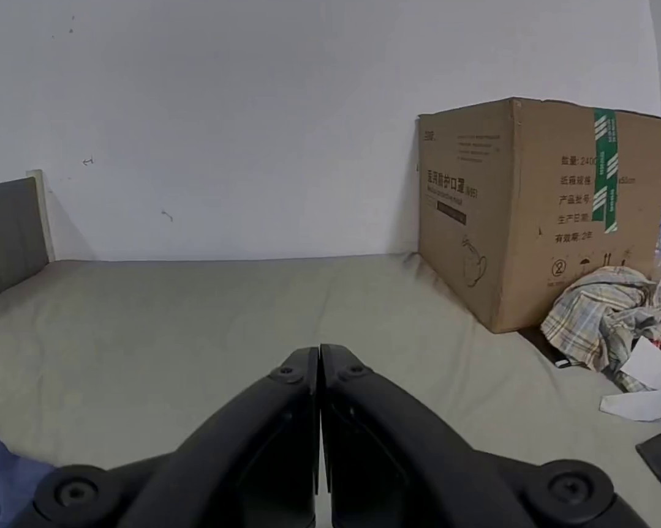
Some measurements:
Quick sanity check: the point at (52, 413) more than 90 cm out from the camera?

No

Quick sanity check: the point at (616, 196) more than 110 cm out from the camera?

No

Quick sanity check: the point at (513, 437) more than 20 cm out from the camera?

Yes

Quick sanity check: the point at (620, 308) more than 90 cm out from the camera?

No

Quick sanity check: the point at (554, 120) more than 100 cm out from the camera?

No

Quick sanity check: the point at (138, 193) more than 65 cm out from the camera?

Yes

